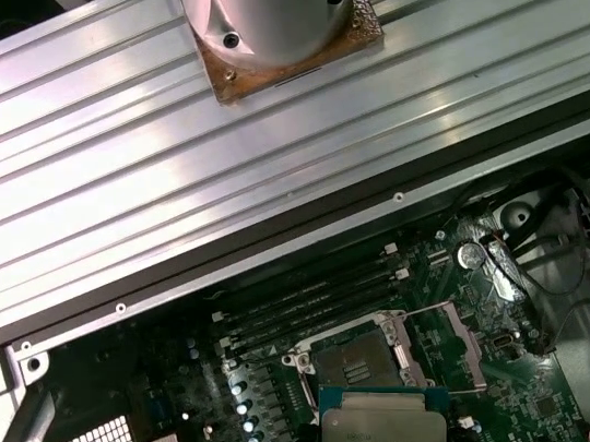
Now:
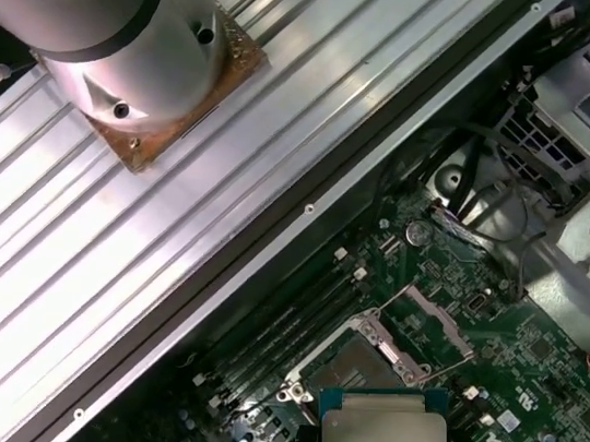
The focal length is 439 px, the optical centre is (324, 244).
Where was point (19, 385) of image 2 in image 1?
[49, 261]
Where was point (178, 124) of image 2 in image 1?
[277, 72]
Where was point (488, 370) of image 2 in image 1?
[489, 408]
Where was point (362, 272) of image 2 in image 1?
[404, 273]
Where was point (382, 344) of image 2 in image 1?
[398, 347]
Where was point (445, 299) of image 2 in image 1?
[472, 327]
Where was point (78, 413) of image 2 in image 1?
[120, 306]
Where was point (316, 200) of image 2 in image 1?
[407, 191]
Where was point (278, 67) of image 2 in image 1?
[390, 50]
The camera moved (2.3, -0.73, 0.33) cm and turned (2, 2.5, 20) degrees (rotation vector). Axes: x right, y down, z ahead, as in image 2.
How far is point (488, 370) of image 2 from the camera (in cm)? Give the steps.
Match in image 1: (489, 408)
Lens distortion: small
Corrected for the turn = (489, 408) rotated by (-2, -2.5, -20) degrees = (518, 359)
Shift in x = 518 - 488 = 30 px
Pixels from centre = 518 - 324 = 194 px
Depth = (focal length * move right - pixels from centre * move ahead) / shift = (439 * 2.3 - 194 * 0.33) / 30 = (1009.7 - 64.02) / 30 = 945.68 / 30 = 31.5 cm
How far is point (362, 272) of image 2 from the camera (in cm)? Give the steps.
Match in image 1: (404, 273)
Lens distortion: small
Corrected for the turn = (404, 273) rotated by (-2, -2.5, -20) degrees = (393, 262)
Shift in x = 393 - 362 = 31 px
Pixels from centre = 393 - 324 = 69 px
Depth = (focal length * move right - pixels from centre * move ahead) / shift = (439 * 2.3 - 69 * 0.33) / 31 = (1009.7 - 22.77) / 31 = 986.93 / 31 = 31.8 cm
